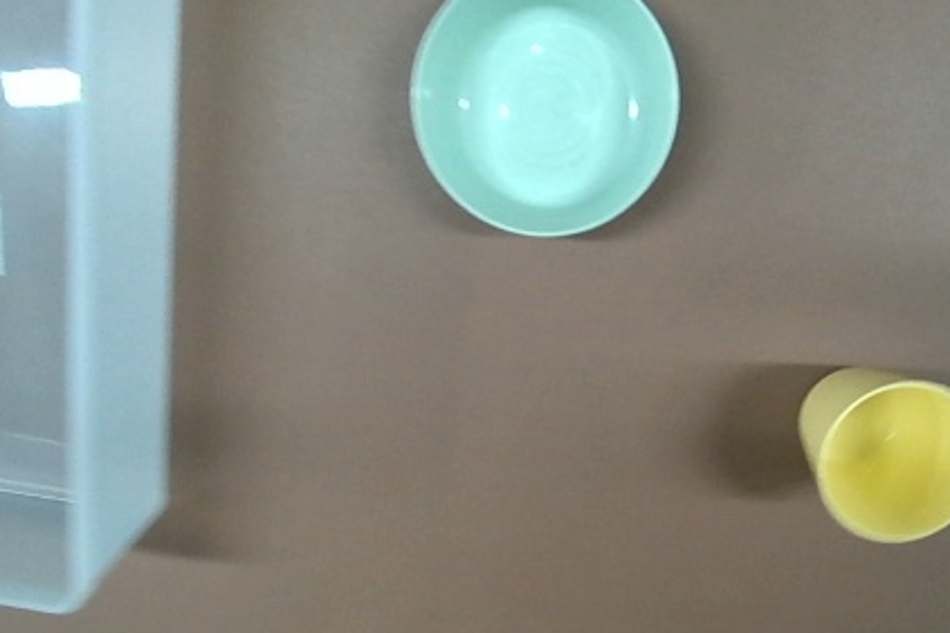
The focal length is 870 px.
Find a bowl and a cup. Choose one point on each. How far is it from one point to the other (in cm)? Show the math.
Bowl: pixel (544, 95), depth ~ 43.3 cm
Cup: pixel (897, 461), depth ~ 45.8 cm
Gap across the image ~ 26.1 cm
Depth gap = 45.8 - 43.3 = 2.5 cm
Straight-line distance = sqrt(gap across the image**2 + depth gap**2) = sqrt(26.1**2 + 2.5**2) = 26.2 cm
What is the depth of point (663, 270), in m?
0.456
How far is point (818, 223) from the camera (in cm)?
44.7
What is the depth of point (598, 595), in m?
0.507
